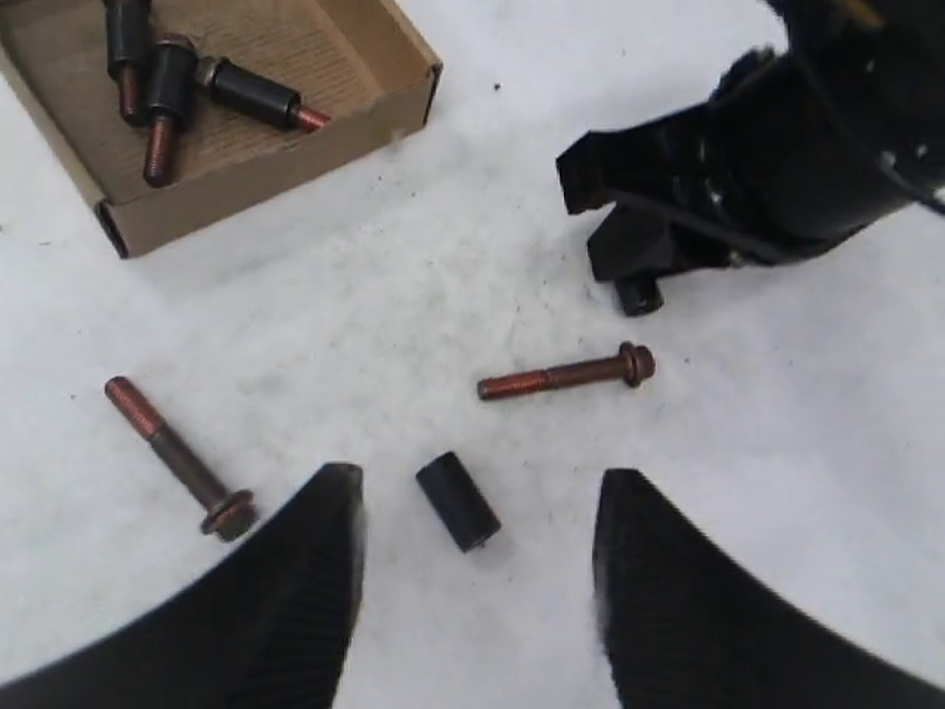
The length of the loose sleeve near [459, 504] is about 3.4 cm.
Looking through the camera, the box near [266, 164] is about 29.7 cm away.
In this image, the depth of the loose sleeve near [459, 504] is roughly 26.5 cm.
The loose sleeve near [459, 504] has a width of 1.7 cm.
